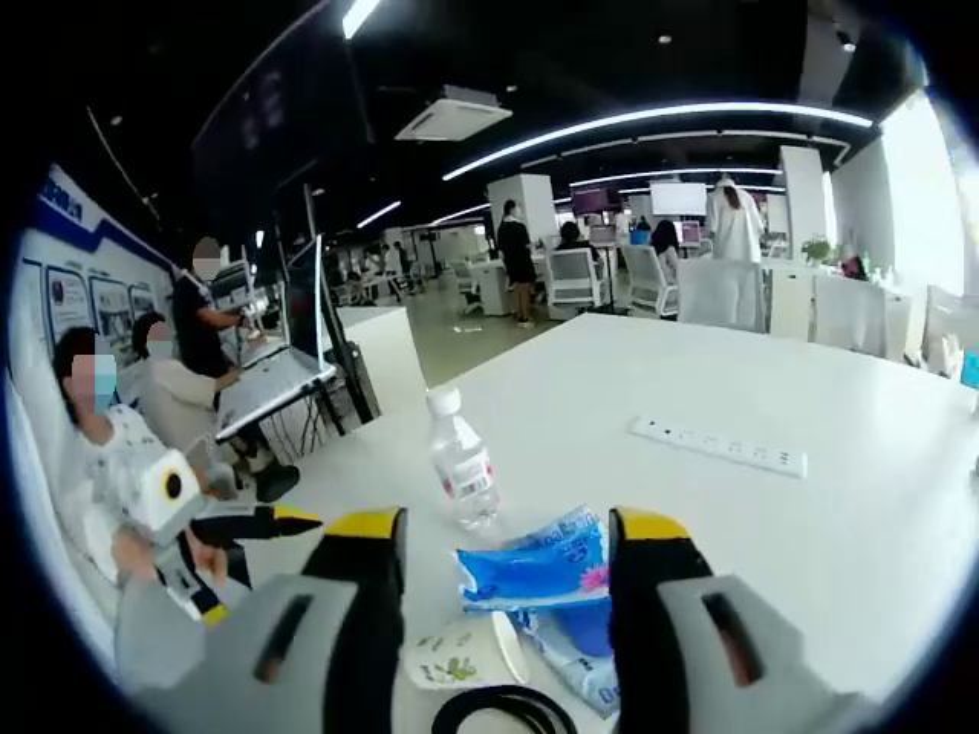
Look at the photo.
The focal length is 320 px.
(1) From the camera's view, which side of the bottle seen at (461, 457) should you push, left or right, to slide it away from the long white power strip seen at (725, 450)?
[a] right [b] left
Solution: [a] right
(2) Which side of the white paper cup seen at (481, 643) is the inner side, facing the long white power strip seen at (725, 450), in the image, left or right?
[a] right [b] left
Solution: [a] right
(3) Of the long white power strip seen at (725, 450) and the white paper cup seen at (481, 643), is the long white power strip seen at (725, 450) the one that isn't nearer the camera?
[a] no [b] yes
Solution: [b] yes
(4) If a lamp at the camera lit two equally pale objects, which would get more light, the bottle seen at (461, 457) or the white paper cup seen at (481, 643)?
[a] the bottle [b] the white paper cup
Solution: [b] the white paper cup
